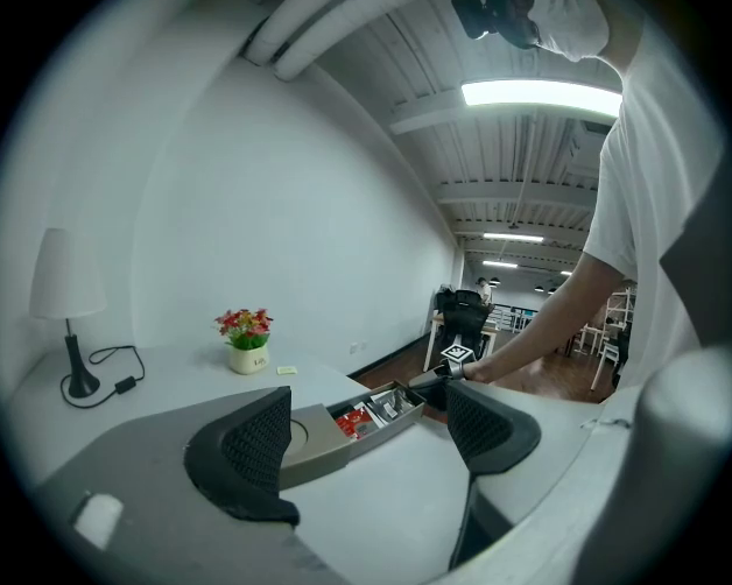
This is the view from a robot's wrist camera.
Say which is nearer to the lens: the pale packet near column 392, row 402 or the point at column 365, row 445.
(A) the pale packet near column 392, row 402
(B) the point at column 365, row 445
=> B
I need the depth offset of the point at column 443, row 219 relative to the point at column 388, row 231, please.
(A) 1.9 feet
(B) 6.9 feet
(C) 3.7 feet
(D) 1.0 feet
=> C
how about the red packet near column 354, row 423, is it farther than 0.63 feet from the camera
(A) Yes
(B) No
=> A
